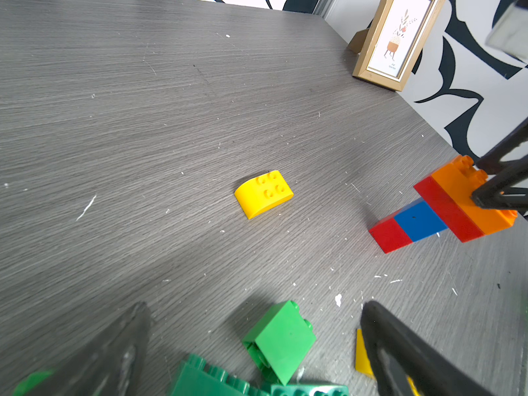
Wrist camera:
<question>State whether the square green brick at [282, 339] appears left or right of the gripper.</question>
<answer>right</answer>
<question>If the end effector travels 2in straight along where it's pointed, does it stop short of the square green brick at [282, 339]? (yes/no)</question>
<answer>no</answer>
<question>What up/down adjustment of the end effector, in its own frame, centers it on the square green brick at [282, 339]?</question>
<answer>2.7in down</answer>
